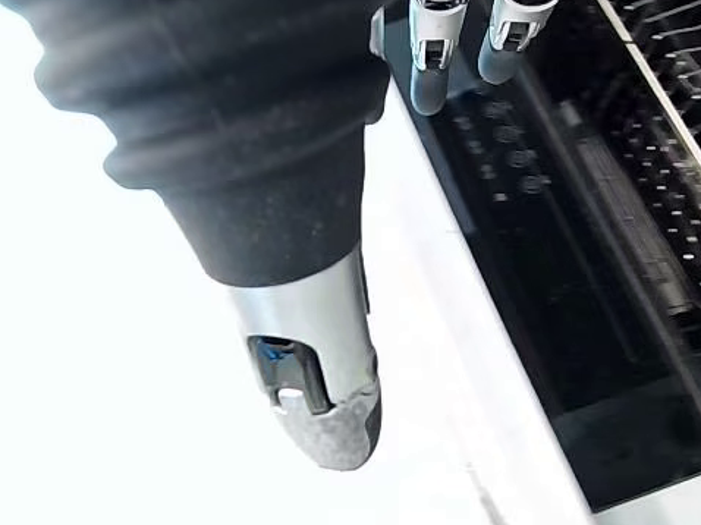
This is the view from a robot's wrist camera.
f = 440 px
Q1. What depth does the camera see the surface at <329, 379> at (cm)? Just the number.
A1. 8.5

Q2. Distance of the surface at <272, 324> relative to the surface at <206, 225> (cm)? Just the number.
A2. 2.2

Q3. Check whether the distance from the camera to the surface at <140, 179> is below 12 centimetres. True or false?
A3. true

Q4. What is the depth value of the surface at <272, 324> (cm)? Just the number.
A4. 7.7

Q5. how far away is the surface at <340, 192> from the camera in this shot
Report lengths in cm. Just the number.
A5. 7.1

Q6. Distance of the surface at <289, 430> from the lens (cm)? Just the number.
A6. 9.4

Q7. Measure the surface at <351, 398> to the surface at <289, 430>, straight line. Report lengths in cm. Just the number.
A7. 1.6

